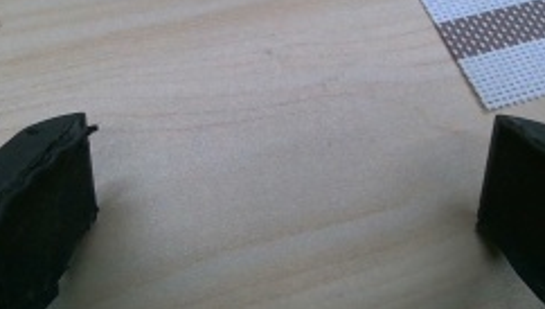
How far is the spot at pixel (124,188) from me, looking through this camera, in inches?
Roughly 4 in.
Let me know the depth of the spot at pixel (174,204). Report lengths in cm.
Its depth is about 10 cm.
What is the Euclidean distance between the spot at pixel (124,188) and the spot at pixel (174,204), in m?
About 0.01 m, straight-line.
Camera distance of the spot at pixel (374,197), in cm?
10 cm, roughly.
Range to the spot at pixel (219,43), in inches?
5 in.
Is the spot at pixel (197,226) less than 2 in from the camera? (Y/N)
N.
